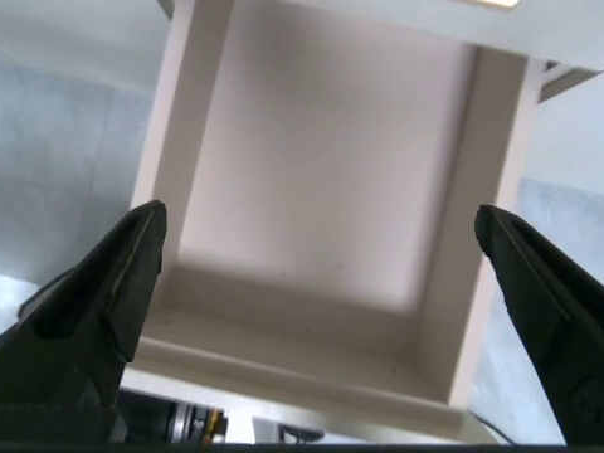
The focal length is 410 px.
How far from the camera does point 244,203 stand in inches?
21.38

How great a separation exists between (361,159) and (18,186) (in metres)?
0.80

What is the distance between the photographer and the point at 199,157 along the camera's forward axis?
20.88 inches

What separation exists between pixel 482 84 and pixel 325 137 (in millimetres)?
195

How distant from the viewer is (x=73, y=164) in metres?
0.90

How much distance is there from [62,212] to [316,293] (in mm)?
670

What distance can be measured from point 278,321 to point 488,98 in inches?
14.63

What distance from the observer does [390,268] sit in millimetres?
554

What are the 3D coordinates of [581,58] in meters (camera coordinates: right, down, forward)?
(0.243, -0.146, 0.359)

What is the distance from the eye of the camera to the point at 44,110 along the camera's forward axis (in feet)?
2.94

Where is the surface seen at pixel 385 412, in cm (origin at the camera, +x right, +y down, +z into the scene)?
(8.2, 18.2, 40.4)

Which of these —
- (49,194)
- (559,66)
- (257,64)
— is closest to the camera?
(559,66)

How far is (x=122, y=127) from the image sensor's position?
2.941 ft

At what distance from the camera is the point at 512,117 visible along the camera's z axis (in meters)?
0.40

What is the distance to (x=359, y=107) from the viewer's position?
53.4cm

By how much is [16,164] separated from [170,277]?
639 mm

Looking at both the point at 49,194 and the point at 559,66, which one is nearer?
the point at 559,66

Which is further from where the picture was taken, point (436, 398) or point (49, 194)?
point (49, 194)

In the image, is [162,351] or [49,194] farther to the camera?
[49,194]

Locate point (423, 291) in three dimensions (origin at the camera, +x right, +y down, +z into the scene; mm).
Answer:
(162, 87, 555)

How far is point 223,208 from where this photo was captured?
54.1cm

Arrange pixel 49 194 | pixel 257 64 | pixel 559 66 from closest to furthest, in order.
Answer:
pixel 559 66 → pixel 257 64 → pixel 49 194

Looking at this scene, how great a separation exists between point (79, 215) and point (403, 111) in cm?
74.0
